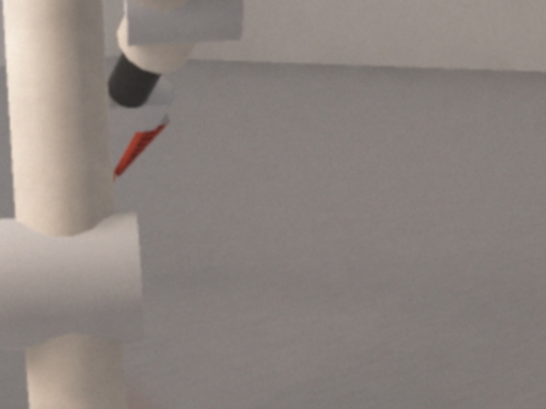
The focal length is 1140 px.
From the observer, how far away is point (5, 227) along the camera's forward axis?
0.715 metres

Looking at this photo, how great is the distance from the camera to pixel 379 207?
1.686 m

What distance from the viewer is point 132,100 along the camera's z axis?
40.59 inches

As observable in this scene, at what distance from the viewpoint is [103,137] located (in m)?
0.734

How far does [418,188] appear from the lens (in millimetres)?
1822

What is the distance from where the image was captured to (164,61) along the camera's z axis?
3.172ft

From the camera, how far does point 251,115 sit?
2878 millimetres
